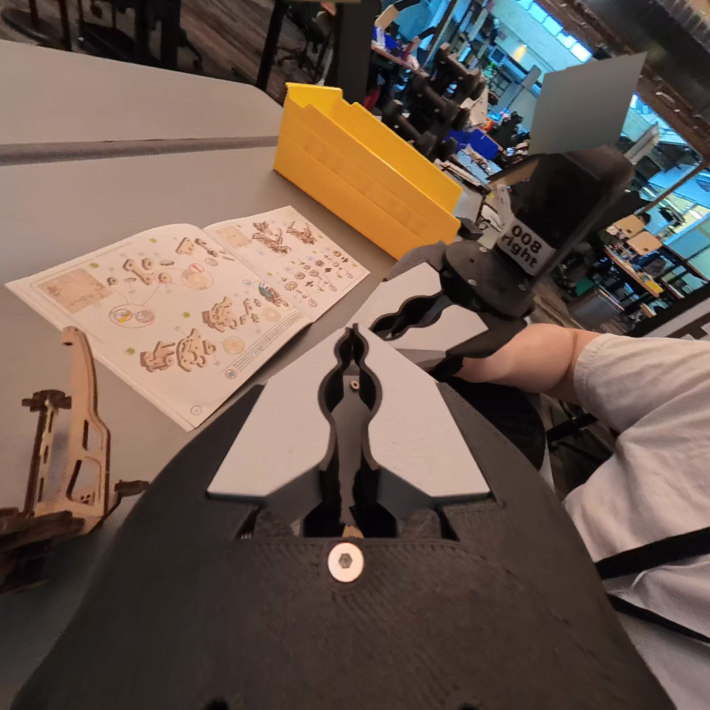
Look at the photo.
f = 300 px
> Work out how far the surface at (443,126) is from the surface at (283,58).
400cm
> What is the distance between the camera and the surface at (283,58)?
353cm
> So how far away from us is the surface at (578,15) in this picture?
422cm
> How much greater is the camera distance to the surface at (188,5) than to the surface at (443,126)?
219cm
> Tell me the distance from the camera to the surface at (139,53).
139cm
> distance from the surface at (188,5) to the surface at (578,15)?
517cm
